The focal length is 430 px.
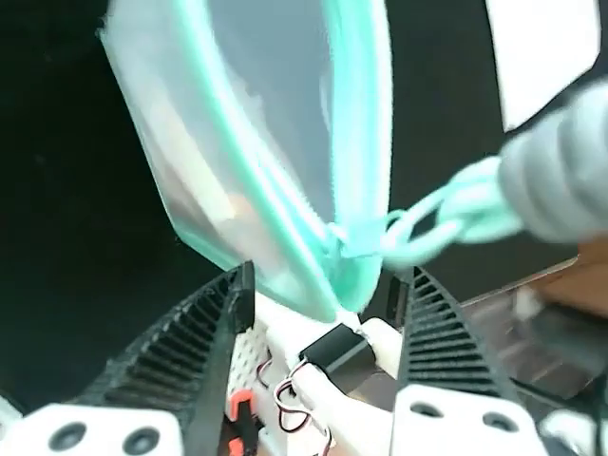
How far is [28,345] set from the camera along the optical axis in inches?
11.88

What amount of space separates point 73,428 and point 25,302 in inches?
11.37

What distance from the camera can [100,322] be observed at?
0.312 m

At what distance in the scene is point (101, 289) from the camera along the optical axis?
0.320 meters

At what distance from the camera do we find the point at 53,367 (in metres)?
0.298

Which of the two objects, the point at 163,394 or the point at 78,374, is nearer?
the point at 163,394

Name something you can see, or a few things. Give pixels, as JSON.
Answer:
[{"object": "zip pull ring", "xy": [437, 223]}]

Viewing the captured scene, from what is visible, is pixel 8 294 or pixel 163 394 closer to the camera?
pixel 163 394

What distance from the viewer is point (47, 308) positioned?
1.024 ft

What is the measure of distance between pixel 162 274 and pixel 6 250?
0.381 feet

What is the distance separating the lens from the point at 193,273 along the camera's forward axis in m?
0.332

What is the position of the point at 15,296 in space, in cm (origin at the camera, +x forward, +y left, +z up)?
(31.2, 20.9, -5.1)

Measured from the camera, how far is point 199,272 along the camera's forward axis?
334 mm

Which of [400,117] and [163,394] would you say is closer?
[163,394]

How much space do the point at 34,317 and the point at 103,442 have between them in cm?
28.9

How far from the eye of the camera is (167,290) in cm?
32.5

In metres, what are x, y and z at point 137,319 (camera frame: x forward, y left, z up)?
(0.316, 0.122, -0.068)

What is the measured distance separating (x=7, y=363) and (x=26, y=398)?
0.029 meters
